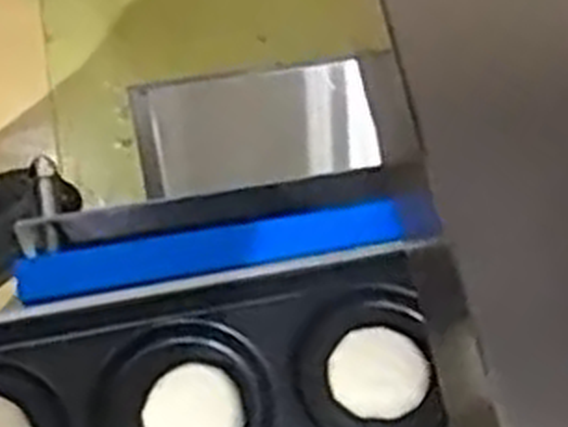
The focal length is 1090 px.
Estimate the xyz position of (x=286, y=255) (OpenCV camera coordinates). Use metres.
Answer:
(0.002, 0.025, 0.646)

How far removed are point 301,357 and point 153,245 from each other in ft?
0.361

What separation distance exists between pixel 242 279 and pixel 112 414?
10.8 cm

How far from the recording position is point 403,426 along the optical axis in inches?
24.87

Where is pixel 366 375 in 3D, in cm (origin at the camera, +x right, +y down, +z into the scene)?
(4.9, 9.6, 64.2)

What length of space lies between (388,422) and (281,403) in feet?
0.210

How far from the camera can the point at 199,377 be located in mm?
637

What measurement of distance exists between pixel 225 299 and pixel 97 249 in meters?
0.081

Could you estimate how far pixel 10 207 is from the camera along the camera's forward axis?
1326mm

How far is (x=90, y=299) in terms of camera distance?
0.648 meters

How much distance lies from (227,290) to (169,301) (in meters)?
0.035

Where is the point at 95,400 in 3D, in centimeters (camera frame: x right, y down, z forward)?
(-10.8, 10.7, 62.8)

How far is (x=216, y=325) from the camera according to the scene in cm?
64.8

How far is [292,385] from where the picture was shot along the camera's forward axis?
0.642 meters

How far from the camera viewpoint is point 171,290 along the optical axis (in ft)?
2.126

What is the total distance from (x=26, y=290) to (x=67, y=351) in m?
0.044

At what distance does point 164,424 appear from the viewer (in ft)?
2.054

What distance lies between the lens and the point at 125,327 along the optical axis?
645 mm
